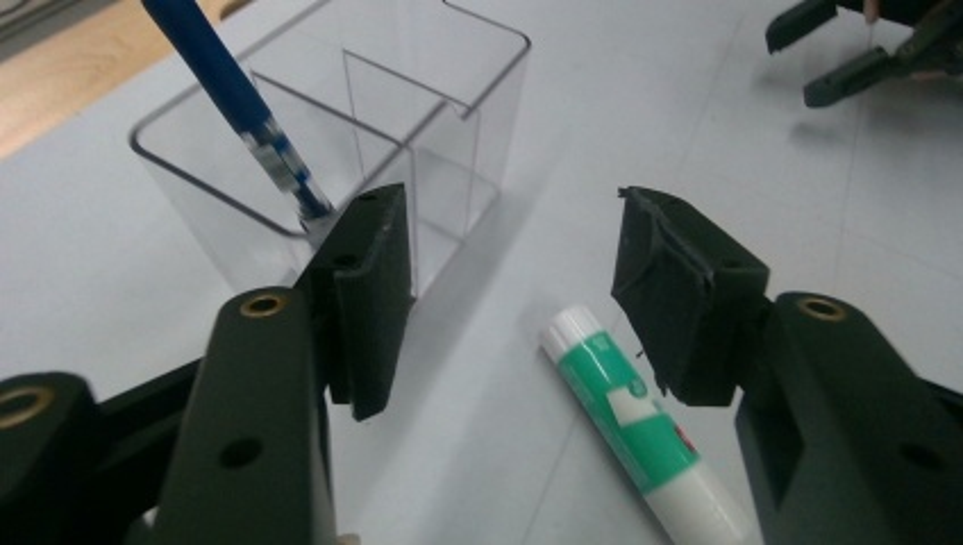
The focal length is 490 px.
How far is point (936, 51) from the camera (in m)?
0.264
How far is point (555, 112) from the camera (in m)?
0.297
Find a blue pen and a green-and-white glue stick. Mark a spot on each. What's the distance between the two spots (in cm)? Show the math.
Blue pen: at (262, 130), depth ≈ 13.7 cm
Green-and-white glue stick: at (700, 514), depth ≈ 16.2 cm
Difference across the image ≈ 17.9 cm
Depth difference = 16.2 − 13.7 = 2.5 cm
Total distance = √(difference across the image² + depth difference²) = √(17.9² + 2.5²) = 18.1 cm
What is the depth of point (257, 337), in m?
0.069
